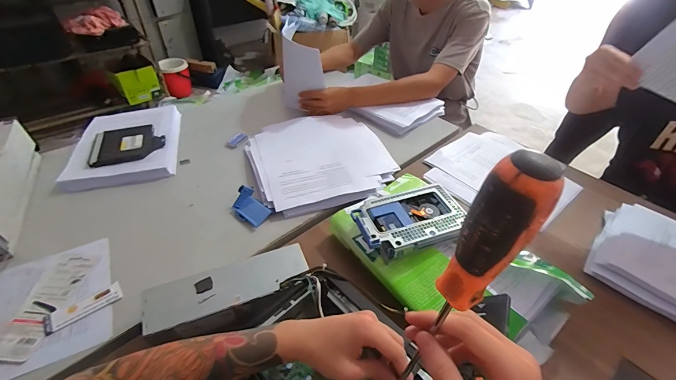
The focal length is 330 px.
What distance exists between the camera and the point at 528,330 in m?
0.511

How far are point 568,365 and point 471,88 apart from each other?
1009 millimetres

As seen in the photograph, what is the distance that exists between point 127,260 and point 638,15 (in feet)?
5.944

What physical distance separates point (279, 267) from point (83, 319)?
33.3cm

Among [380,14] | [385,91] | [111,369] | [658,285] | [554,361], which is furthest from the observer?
[380,14]

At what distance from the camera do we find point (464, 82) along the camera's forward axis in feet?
3.917

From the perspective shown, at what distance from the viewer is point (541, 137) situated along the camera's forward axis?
2438 mm

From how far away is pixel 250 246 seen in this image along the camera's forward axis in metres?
0.639

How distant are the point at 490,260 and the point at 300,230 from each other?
53.4cm

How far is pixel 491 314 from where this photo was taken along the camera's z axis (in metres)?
0.416

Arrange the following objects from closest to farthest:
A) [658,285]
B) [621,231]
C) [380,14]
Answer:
[658,285] → [621,231] → [380,14]

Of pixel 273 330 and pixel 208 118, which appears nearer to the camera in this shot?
pixel 273 330

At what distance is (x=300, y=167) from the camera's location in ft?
2.462

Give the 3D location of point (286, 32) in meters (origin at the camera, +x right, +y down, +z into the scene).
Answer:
(-0.158, -0.482, 0.997)

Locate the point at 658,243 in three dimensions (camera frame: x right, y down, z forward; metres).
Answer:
(0.587, 0.098, 0.600)

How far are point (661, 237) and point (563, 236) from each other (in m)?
0.153

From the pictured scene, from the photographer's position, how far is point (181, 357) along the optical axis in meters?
0.346

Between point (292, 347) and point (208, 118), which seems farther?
point (208, 118)

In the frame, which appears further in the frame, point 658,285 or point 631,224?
point 631,224

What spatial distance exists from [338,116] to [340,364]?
72.6 centimetres

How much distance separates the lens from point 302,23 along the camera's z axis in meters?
2.658

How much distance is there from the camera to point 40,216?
718 mm

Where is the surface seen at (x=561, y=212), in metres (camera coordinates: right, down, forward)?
(0.479, 0.048, 0.702)
